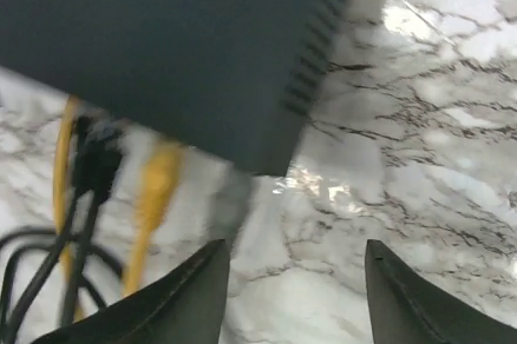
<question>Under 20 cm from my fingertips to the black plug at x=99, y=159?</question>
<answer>yes</answer>
